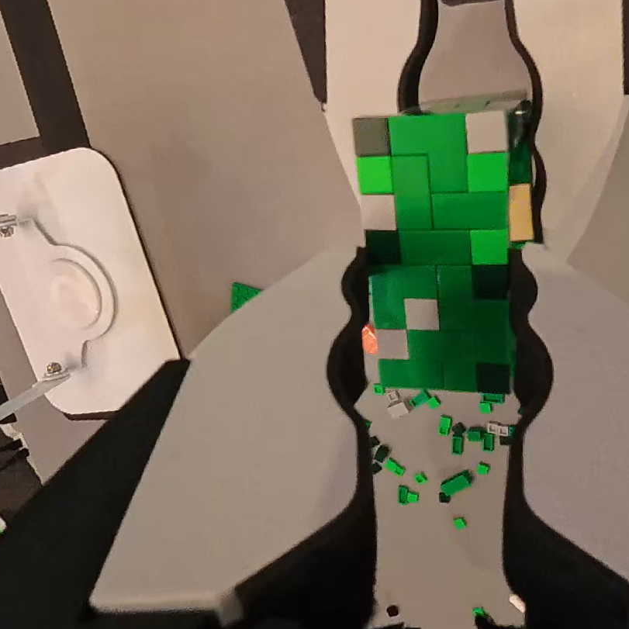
closer one? the spot at pixel (x=177, y=81) / the spot at pixel (x=272, y=517)
The spot at pixel (x=272, y=517) is closer.

Find the distance between the spot at pixel (x=222, y=558) and the spot at pixel (x=495, y=382).
It's about 0.088 meters.

Estimate the real-world distance between the spot at pixel (x=177, y=81) and the spot at pixel (x=220, y=263).
About 0.138 meters, straight-line.

From the camera's viewpoint, is the spot at pixel (x=495, y=382) closer in than the spot at pixel (x=56, y=311)?
yes

How far does the spot at pixel (x=56, y=311) sit from the spot at pixel (x=379, y=487)?
I'd say 0.320 meters.

Give me the depth of the spot at pixel (x=222, y=558).
Its depth is about 0.070 meters.

Given 0.7 meters, is the spot at pixel (x=220, y=263) nearer the camera than that?
yes

